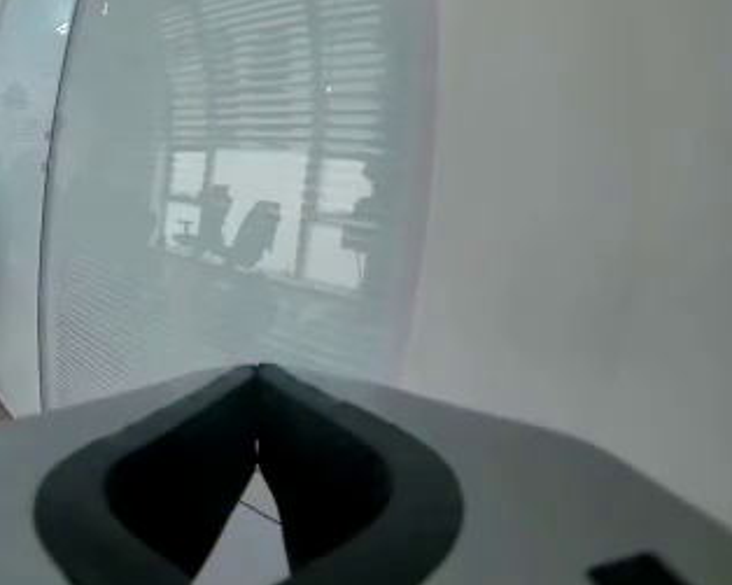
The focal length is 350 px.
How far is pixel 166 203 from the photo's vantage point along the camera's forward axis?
1.977ft

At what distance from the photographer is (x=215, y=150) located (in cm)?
54.7

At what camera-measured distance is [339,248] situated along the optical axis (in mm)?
522

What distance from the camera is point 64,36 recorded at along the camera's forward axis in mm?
629

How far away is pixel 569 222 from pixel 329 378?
0.388m

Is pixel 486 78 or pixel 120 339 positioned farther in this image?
pixel 120 339

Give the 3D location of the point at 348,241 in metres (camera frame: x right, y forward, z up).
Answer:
(-0.024, 0.515, 0.073)

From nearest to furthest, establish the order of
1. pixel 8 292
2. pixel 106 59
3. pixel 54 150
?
pixel 106 59
pixel 54 150
pixel 8 292

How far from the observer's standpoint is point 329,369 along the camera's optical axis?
564 millimetres

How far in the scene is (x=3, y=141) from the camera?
830 mm

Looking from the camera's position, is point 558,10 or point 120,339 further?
point 120,339

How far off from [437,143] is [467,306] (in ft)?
0.701

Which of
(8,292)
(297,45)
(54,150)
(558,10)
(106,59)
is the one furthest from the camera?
(8,292)

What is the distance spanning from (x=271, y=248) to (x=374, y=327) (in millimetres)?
203

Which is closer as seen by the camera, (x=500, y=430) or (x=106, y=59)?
(x=500, y=430)

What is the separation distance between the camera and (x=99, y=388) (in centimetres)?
78.2

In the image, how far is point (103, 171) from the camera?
2.123ft

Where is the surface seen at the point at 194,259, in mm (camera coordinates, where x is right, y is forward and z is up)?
(-316, 605, 51)

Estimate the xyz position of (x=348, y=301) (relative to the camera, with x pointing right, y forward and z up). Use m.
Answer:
(-0.025, 0.534, -0.014)

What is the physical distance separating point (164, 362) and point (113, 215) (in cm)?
36.4

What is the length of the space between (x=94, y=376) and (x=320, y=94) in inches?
35.95

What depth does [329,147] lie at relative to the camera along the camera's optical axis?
1.620 ft

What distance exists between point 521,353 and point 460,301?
0.329 feet
